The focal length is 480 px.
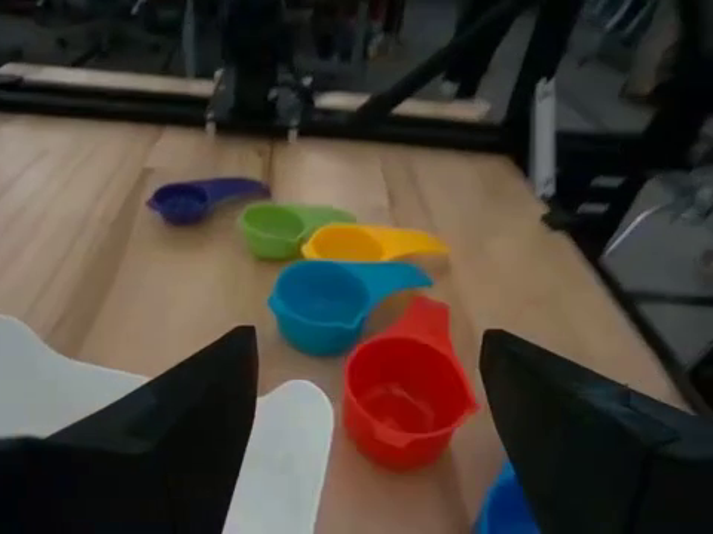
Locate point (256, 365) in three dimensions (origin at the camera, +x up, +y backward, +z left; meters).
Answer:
(-0.021, -0.102, 0.022)

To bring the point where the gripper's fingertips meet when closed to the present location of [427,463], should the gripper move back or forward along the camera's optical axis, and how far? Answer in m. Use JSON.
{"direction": "forward", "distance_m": 0.181}

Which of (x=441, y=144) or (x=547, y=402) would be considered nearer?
(x=547, y=402)

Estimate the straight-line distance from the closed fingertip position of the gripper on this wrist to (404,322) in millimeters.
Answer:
223

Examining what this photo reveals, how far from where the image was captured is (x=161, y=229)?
1.478ft

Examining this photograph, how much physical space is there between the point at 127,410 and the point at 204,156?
0.560m

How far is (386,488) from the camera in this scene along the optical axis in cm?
27.7

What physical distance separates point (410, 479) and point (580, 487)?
0.756ft

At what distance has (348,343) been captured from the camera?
1.148 ft

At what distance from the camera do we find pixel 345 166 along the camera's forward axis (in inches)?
24.07

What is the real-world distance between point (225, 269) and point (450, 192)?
30.5cm

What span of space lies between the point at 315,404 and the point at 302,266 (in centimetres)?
15.6

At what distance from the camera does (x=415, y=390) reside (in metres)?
0.324

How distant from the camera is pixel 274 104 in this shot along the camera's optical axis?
645 mm

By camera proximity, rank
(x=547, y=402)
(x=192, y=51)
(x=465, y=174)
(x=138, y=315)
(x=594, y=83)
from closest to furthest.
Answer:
(x=547, y=402), (x=138, y=315), (x=465, y=174), (x=192, y=51), (x=594, y=83)

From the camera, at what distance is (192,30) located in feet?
10.064

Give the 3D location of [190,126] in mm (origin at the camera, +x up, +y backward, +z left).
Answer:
(190, -642, 224)

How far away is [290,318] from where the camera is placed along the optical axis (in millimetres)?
323

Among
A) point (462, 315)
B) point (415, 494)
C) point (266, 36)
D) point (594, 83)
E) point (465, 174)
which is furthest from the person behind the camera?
point (594, 83)

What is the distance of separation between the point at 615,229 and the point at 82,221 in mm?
738

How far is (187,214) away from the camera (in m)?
0.451

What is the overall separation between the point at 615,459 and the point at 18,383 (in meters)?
0.286

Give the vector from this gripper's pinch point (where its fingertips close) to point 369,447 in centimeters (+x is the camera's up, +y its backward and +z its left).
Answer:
(-8.5, -17.0, -0.2)

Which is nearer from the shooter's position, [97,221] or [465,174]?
[97,221]

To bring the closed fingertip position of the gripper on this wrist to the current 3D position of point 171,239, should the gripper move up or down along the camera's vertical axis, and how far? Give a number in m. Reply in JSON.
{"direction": "up", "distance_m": 0.046}

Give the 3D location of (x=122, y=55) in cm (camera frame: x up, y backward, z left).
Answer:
(147.8, -328.4, 163.4)
